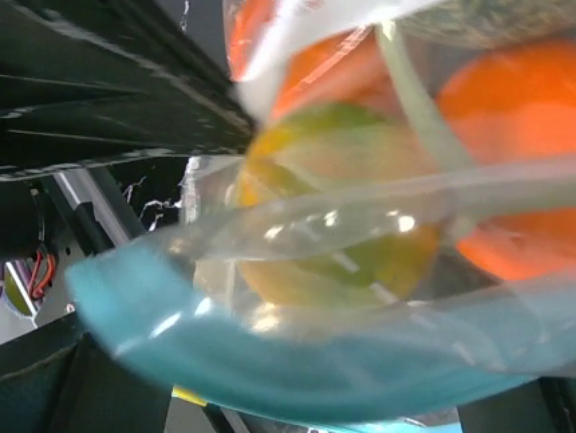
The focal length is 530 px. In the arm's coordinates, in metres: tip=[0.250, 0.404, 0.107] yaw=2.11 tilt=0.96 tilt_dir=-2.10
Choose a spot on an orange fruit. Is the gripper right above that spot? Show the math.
Orange fruit: at (298, 160)
Going straight down, the gripper lands at: (437, 232)
Offset right in the image ≈ -0.005 m
Offset up in the image ≈ 0.031 m
Image right, in the arm's axes = (cos(yaw), sin(yaw)) = (cos(2.11), sin(2.11)) = (-0.513, 0.858)
Image up, in the arm's axes = (-sin(yaw), cos(yaw)) = (-0.858, -0.513)
Move = offset right · image right + offset up · image up = -0.005 · (-0.513, 0.858) + 0.031 · (-0.858, -0.513) = (-0.024, -0.020) m
Goal = tip + move = (0.250, 0.404) + (-0.024, -0.020) = (0.226, 0.384) m
Length of the move = √((-0.024)² + (-0.020)²) = 0.031 m
Lined up (within 0.02 m)? 0.031 ≥ 0.02, so no
